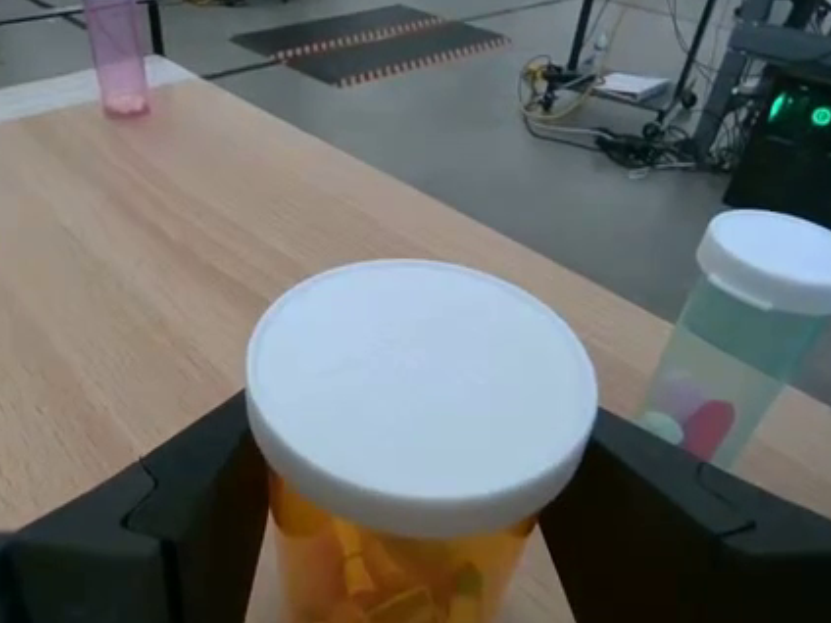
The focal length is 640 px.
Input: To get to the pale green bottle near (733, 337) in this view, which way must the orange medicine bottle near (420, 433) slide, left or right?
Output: right
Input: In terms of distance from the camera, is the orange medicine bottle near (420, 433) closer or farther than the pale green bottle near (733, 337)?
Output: closer
